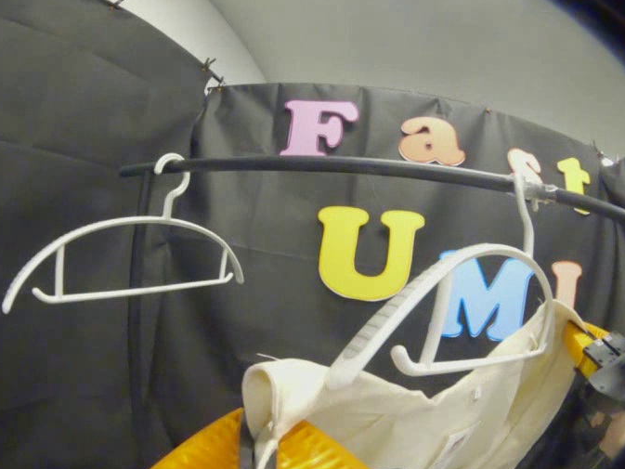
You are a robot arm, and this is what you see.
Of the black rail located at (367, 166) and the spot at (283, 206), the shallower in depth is the black rail located at (367, 166).
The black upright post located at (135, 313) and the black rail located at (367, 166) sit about 387 millimeters from each other.
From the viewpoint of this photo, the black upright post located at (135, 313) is 367 millimeters away.
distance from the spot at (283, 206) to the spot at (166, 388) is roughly 881 millimeters
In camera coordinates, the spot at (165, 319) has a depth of 933 millimeters.
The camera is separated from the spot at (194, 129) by 1167 millimeters.
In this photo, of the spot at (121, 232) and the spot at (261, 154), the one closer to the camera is the spot at (121, 232).
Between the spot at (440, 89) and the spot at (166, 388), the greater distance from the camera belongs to the spot at (440, 89).
